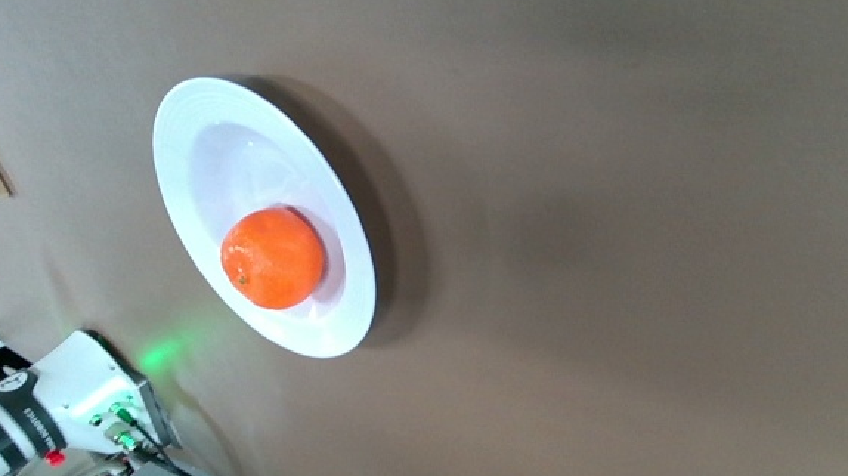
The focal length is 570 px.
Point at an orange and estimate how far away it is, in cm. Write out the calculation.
Position in the image: (271, 255)
Opposite edges: (238, 222), (309, 293)
Size in pixels = sqrt((309 - 238)**2 + (293 - 222)**2) = 100 px
Real size ~ 7.0 cm
Distance from the camera = focal length * real size / size in pixels = 570 * 7.0 / 100 = 39.9 cm
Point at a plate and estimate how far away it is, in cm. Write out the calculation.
Position in the image: (232, 158)
Opposite edges: (176, 85), (351, 347)
Size in pixels = sqrt((351 - 176)**2 + (347 - 85)**2) = 315 px
Real size ~ 21.2 cm
Distance from the camera = focal length * real size / size in pixels = 570 * 21.2 / 315 = 38.4 cm
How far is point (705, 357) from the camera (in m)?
0.304
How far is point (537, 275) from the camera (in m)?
0.339
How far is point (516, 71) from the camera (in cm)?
28.0
